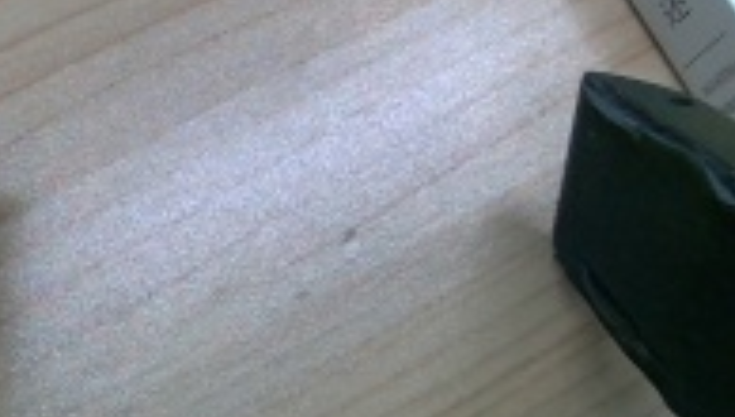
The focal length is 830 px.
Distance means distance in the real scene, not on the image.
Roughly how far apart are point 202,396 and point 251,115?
0.037 metres

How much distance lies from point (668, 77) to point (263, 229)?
2.48 inches

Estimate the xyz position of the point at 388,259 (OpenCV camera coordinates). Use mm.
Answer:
(2, 6, 107)

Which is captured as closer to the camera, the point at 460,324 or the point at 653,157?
the point at 653,157

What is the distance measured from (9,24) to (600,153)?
0.256 ft

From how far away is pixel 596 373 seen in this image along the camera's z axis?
0.354 feet

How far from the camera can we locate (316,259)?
10.5 cm

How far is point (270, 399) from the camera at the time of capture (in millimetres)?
98

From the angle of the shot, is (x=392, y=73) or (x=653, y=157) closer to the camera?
(x=653, y=157)

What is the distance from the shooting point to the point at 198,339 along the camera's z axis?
99 mm

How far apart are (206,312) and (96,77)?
0.118ft

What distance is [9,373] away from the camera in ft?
0.303

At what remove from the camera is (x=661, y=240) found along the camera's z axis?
0.085m

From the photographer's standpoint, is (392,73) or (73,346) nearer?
(73,346)

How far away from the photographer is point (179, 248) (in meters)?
0.102

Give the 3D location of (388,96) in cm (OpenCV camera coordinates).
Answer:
(0.3, -1.6, 11.6)

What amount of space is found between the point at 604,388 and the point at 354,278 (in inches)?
1.26

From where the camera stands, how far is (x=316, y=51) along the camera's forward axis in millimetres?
116

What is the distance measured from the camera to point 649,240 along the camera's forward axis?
0.285 ft

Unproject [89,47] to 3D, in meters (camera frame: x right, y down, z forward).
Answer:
(-0.039, -0.022, 0.109)

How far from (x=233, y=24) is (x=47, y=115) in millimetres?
29
